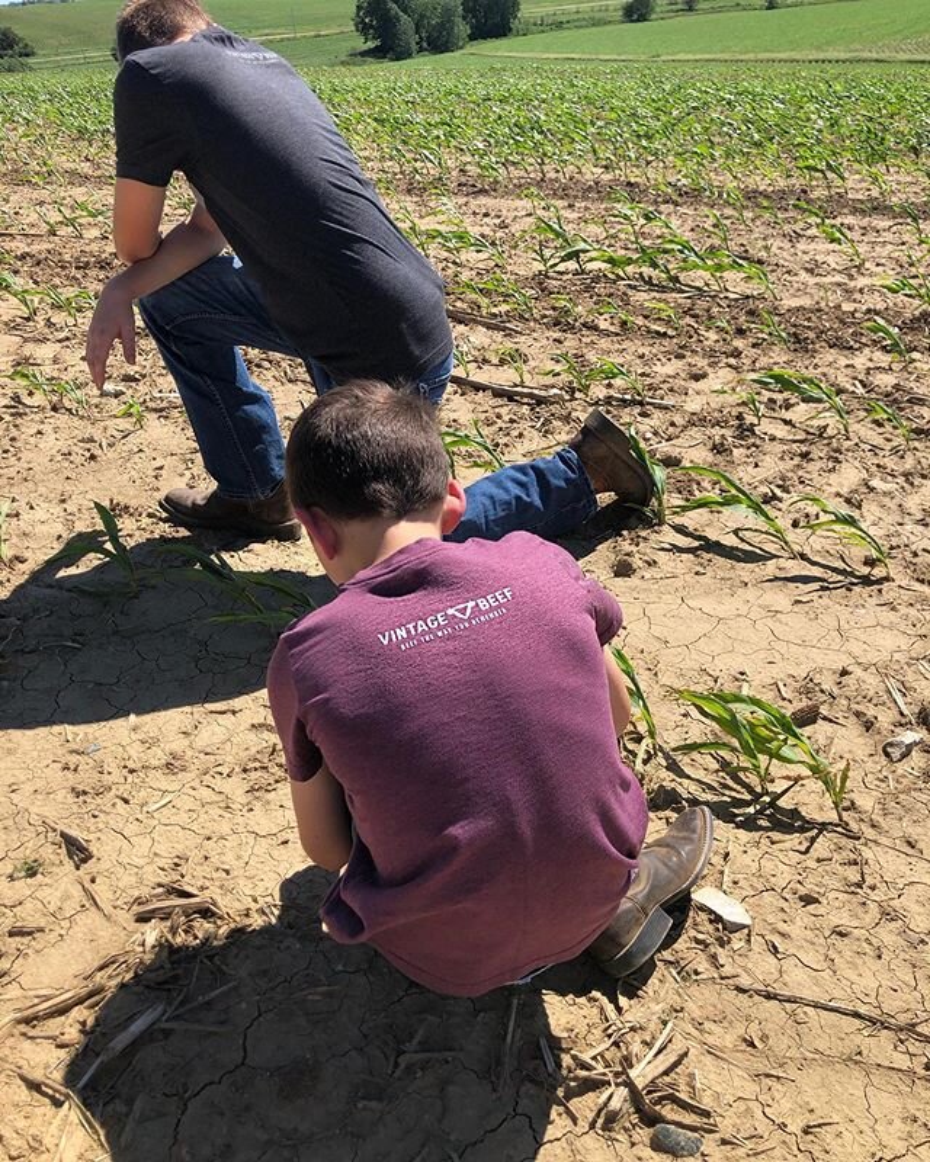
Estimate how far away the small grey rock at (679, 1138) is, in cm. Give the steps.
Opposite edges: (650, 1134), (702, 1149)
Real size ≈ 9.1 cm
Apparent size = √((702 - 650)² + (1149 - 1134)²) = 54 px
Focal length ≈ 1030 px
Depth = focal length × real size / apparent size = 1030 × 9.1 / 54 = 173.6 cm
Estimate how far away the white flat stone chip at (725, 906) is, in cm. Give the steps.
Opposite edges: (698, 888), (748, 929)
Real size ≈ 13.7 cm
Apparent size = √((748 - 698)² + (929 - 888)²) = 65 px
Depth = focal length × real size / apparent size = 1030 × 13.7 / 65 = 217.1 cm
